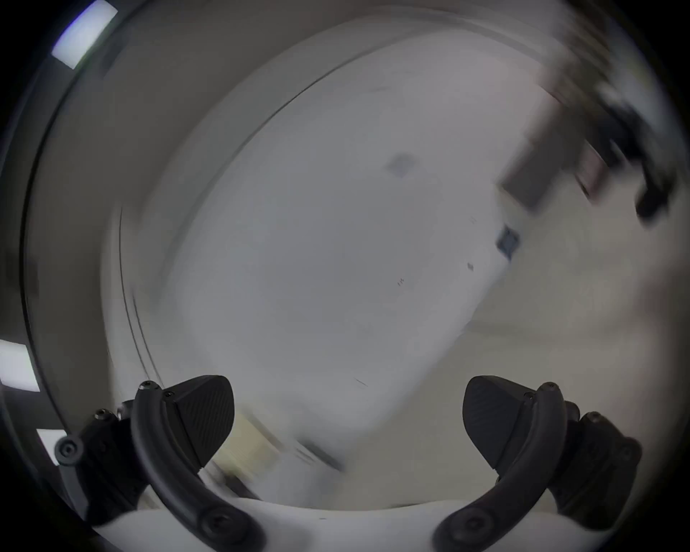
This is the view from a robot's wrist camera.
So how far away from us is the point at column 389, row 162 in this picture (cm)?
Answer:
134.6 cm
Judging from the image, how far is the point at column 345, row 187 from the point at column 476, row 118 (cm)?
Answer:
138.5 cm
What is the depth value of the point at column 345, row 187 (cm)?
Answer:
140.8 cm
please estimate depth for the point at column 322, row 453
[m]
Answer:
1.128 m
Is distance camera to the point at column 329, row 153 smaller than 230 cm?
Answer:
Yes
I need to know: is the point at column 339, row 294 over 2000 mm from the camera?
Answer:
No
